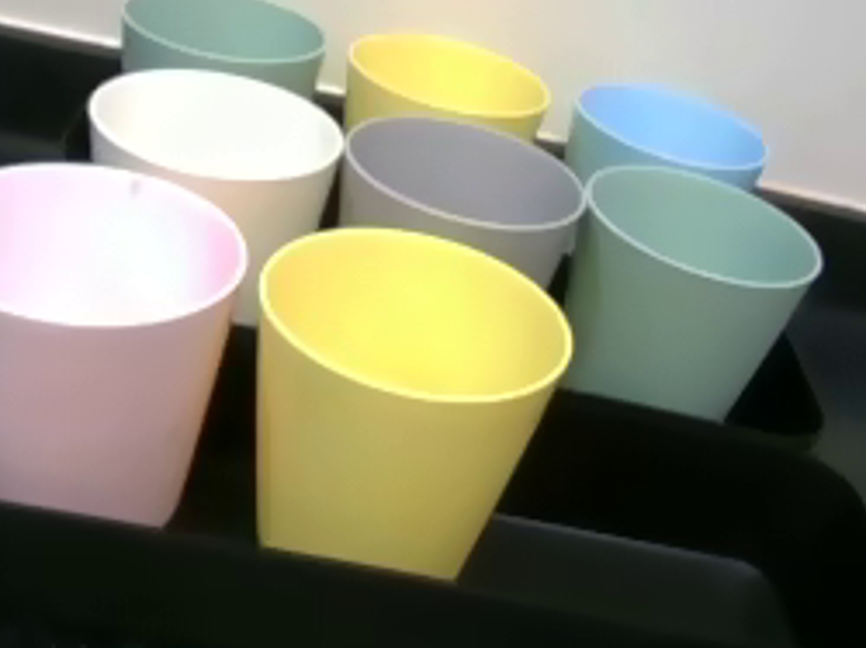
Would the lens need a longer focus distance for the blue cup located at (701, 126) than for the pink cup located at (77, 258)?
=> yes
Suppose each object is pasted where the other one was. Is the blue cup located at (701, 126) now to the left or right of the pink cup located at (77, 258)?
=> left
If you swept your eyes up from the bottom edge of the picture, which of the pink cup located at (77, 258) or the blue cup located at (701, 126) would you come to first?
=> the pink cup
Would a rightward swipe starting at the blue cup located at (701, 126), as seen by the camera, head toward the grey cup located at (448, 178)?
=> no
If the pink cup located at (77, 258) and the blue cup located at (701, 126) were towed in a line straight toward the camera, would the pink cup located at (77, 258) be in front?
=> yes
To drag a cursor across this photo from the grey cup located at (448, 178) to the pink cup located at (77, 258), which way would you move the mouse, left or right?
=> left
